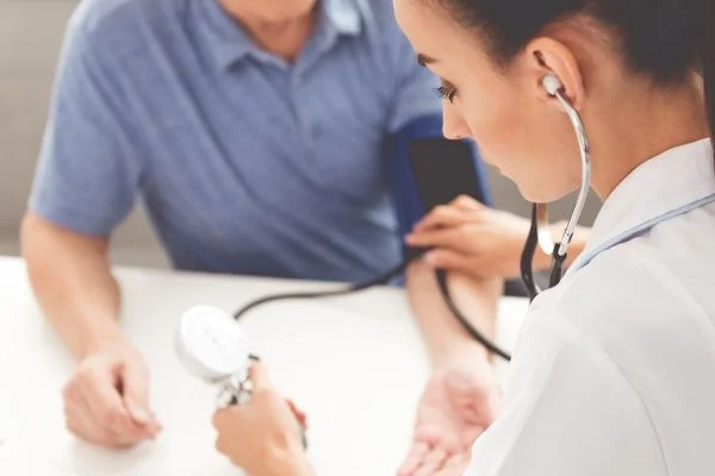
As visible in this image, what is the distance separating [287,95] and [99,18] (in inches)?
8.1

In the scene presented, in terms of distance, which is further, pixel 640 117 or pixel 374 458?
pixel 374 458

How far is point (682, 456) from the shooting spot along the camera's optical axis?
52 cm

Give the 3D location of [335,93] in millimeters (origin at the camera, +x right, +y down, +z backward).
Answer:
(-23, -154, -1066)

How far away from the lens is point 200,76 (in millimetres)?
1035

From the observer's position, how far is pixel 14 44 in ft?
5.74

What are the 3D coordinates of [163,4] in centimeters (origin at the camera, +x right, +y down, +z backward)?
(-20, -24, -101)

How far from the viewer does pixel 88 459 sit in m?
0.85

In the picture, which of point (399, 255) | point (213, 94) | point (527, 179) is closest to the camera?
point (527, 179)

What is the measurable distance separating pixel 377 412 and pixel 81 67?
0.46 metres

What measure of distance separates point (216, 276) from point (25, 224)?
0.22 meters

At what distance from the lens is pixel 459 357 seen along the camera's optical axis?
940 millimetres

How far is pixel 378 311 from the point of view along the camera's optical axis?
102cm

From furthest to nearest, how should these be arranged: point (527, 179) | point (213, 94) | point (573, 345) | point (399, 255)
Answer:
point (399, 255), point (213, 94), point (527, 179), point (573, 345)

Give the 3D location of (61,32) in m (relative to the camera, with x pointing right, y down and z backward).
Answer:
(-0.51, -0.36, -1.74)

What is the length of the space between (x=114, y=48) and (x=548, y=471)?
0.67m

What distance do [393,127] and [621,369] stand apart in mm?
623

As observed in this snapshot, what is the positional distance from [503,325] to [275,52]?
1.22ft

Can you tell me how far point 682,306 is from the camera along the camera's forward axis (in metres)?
0.49

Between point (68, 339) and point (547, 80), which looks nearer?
point (547, 80)

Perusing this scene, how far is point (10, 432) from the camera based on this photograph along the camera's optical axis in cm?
88

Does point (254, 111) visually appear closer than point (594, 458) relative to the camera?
No

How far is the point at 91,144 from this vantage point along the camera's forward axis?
1.01m
